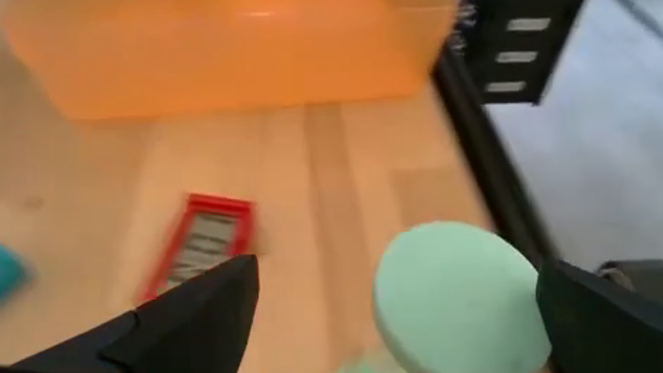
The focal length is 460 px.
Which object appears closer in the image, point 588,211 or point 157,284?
point 157,284

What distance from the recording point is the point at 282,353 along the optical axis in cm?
19.3

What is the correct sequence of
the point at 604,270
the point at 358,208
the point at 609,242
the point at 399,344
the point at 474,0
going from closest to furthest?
the point at 399,344 → the point at 604,270 → the point at 358,208 → the point at 474,0 → the point at 609,242

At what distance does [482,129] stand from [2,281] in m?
0.27

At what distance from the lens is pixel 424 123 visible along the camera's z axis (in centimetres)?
29.9

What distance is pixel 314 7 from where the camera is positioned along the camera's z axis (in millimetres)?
395

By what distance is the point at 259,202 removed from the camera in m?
0.25

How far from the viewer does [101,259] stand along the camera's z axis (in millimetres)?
222

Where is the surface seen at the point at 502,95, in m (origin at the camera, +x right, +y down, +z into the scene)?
(0.226, -0.120, 0.595)

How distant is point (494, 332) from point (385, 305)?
0.082ft

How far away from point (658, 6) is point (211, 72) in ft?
8.62

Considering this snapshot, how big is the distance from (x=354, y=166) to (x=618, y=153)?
1478 millimetres

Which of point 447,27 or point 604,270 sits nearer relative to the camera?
point 604,270

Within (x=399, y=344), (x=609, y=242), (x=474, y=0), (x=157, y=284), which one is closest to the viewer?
(x=399, y=344)

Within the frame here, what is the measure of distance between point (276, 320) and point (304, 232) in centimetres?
5.0

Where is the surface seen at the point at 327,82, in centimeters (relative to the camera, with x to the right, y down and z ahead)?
(-0.2, -6.7, 29.8)

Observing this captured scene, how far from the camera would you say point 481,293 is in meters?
0.11

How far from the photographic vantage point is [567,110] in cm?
156.7

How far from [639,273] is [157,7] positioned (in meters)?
0.38

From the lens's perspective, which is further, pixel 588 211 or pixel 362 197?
pixel 588 211

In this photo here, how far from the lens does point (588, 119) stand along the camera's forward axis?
5.057 ft

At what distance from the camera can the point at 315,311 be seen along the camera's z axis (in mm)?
207

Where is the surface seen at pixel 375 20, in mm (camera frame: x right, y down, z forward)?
(26, -97, 269)
